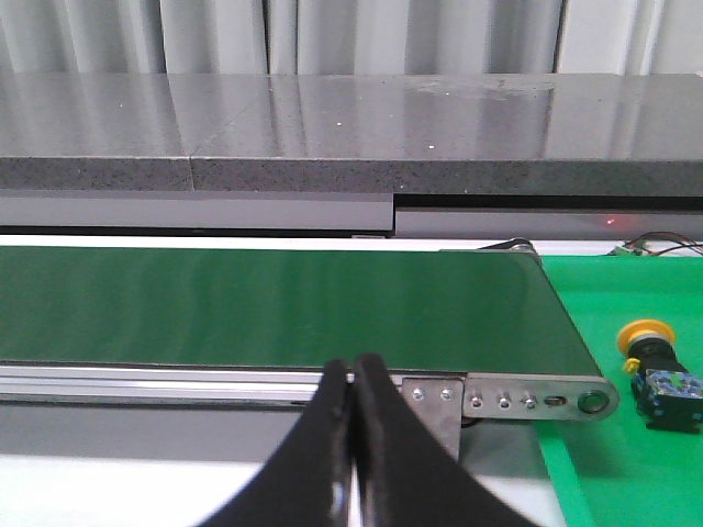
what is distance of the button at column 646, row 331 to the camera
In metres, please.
0.39 m.
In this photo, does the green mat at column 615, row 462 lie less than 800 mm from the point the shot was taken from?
Yes.
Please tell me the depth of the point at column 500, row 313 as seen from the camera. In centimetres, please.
35 cm.
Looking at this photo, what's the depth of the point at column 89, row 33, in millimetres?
1173 mm.
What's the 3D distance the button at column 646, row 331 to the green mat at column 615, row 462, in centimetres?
11 cm.
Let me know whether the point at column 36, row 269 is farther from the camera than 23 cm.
Yes.
